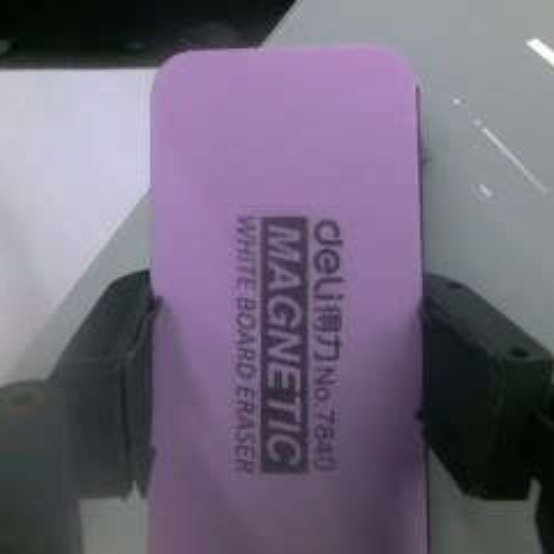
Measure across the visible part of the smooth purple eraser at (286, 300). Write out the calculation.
Actual size ≈ 4.4 cm
Edge pixels: (165, 300), (418, 300)
Size in the image = 418 − 165 = 253 px
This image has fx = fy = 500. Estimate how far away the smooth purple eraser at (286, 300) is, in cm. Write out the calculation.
Depth = focal length × actual size / size in the image = 500 × 4.4 / 253 = 8.7 cm
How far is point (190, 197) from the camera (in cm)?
8.9
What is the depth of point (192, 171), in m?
0.089
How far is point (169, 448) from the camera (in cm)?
8.8
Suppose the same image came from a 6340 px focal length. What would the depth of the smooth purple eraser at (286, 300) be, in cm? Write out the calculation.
Depth = focal length × actual size / size in the image = 6340 × 4.4 / 253 = 110.3 cm
